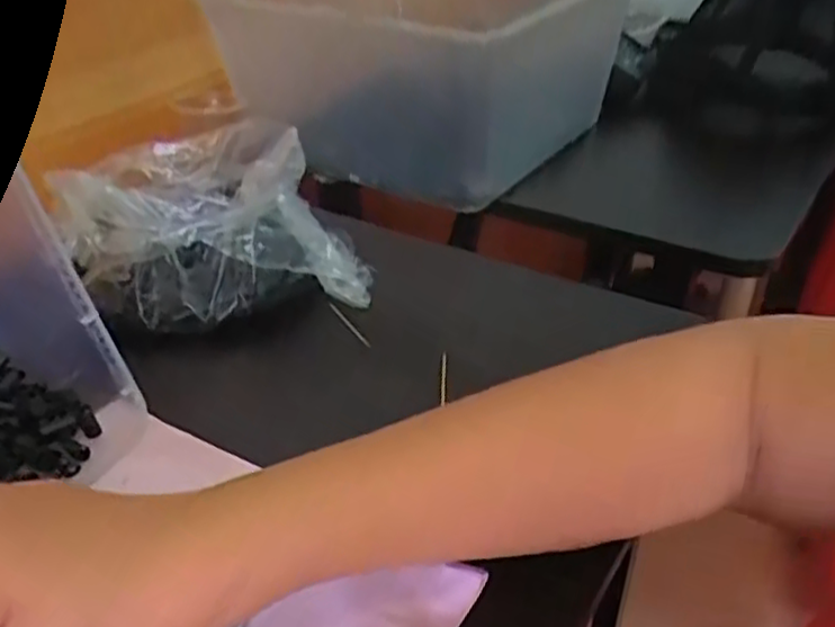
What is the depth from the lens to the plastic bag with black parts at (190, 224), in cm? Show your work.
Edge pixels: (63, 245), (351, 247)
True size parallel to the image plane ≈ 19.2 cm
Size in the image = √((351 − 63)² + (247 − 245)²) = 288 px
Focal length ≈ 770 px
Depth = focal length × true size / size in the image = 770 × 19.2 / 288 = 51.3 cm
